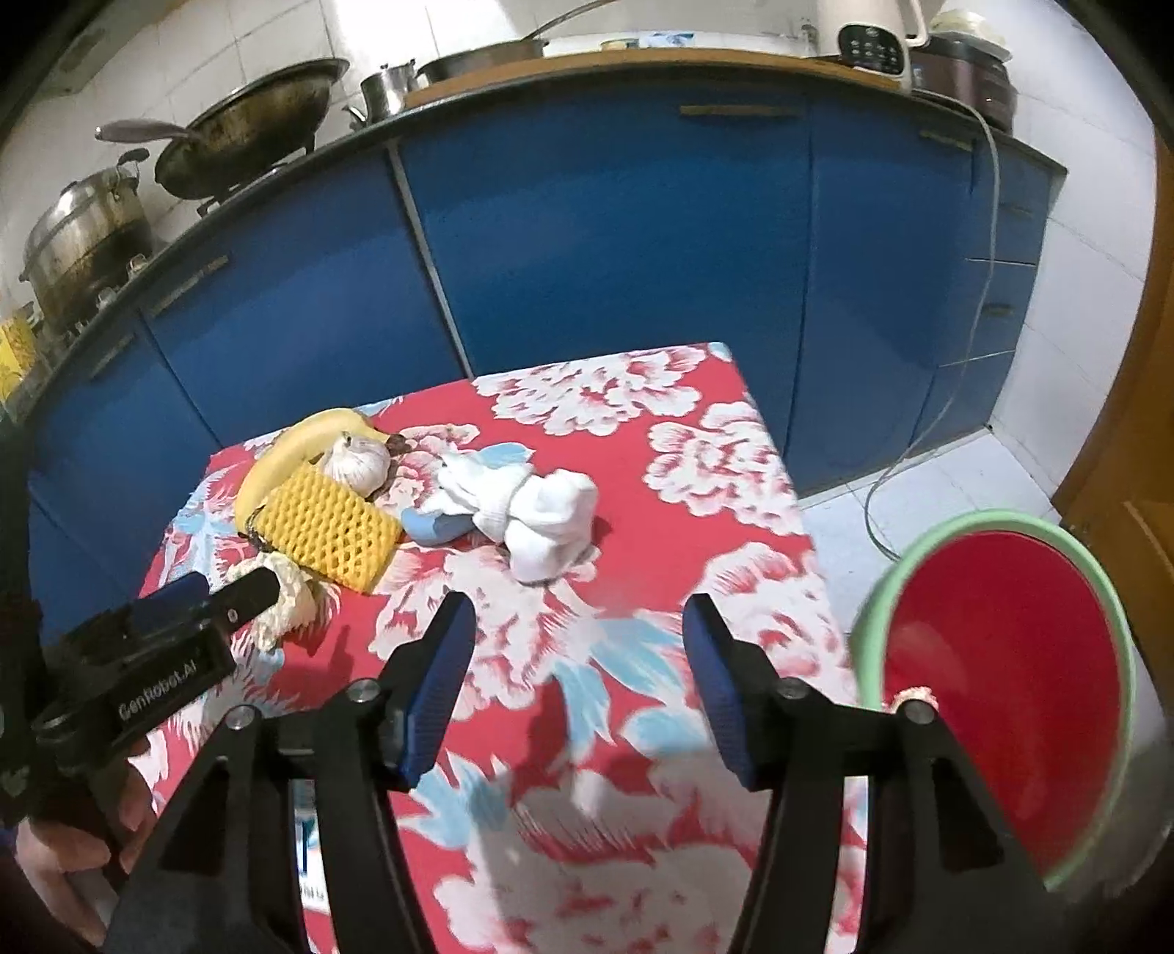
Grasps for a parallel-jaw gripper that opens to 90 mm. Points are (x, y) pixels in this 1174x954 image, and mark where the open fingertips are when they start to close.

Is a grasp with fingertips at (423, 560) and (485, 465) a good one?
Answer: Yes

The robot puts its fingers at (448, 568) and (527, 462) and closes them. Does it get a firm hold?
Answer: Yes

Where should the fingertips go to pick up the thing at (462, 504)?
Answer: [[458, 550], [626, 511]]

